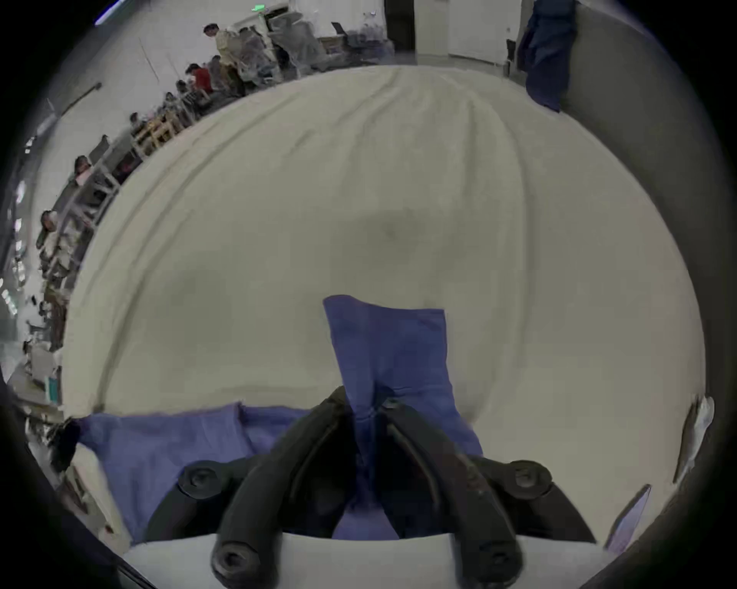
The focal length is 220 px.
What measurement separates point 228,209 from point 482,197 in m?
0.278

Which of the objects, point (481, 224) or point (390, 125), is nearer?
point (481, 224)

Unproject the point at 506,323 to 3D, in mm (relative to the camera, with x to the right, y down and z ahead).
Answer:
(95, 20, 132)

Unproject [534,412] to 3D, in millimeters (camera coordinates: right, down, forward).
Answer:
(113, 80, 105)

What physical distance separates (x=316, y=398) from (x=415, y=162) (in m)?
0.239

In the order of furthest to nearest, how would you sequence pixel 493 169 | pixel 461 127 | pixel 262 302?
pixel 461 127 > pixel 493 169 > pixel 262 302

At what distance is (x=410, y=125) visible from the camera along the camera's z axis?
0.243 meters

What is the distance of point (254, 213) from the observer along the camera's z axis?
20.1cm

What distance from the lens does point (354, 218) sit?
0.589ft

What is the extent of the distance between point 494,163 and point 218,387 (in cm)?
35.8

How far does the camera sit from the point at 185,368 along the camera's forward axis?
14.6 cm

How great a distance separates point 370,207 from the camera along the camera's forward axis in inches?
7.19

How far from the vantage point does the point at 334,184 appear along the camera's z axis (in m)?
0.201

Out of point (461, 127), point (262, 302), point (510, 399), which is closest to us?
point (510, 399)

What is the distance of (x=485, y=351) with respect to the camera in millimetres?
127

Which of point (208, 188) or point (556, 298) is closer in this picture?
point (556, 298)

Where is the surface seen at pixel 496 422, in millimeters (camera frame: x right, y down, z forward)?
(82, 82, 109)

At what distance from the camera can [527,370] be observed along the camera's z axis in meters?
0.117

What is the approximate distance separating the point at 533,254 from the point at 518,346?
0.271 feet

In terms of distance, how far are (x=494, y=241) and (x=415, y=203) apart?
0.075 metres

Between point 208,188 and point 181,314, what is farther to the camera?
point 208,188

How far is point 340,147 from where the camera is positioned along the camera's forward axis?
23.0cm

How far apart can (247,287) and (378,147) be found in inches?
8.36
